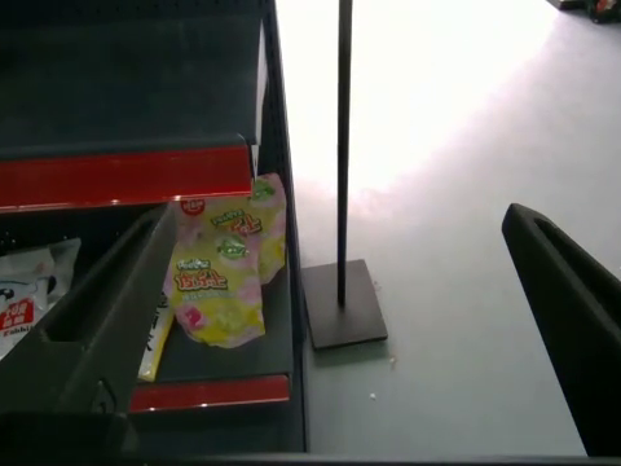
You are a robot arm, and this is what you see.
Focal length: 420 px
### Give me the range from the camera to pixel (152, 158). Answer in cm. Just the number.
32.4

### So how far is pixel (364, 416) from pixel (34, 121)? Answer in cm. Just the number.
106.3

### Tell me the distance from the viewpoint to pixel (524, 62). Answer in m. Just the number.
2.232

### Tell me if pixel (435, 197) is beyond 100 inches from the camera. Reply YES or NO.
NO.

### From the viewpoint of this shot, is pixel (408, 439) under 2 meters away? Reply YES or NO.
YES.

